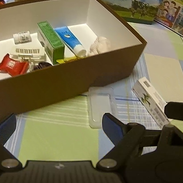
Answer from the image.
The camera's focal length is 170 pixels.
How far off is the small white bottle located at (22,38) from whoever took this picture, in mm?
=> ~411mm
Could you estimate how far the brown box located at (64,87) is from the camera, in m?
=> ~0.314m
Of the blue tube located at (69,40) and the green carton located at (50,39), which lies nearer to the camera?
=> the green carton
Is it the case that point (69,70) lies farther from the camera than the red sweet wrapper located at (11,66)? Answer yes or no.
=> no
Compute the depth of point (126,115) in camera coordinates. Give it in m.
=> ~0.371m
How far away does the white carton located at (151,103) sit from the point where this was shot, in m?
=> ~0.369m
